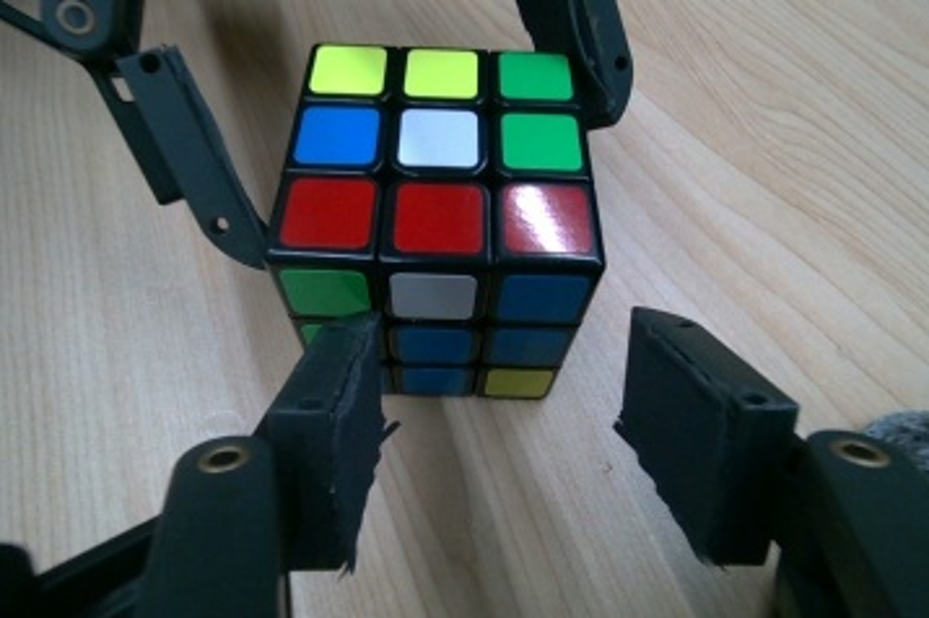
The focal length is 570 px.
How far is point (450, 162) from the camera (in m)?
0.09
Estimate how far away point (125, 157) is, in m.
0.17
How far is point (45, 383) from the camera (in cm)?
13.7
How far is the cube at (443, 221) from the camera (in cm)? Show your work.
Real size ≈ 4.6 cm
Opposite edges: (272, 214), (599, 228)
Size in the image = √((599 − 272)² + (228 − 214)²) = 327 px
Distance = focal length × real size / size in the image = 570 × 4.6 / 327 = 8.0 cm
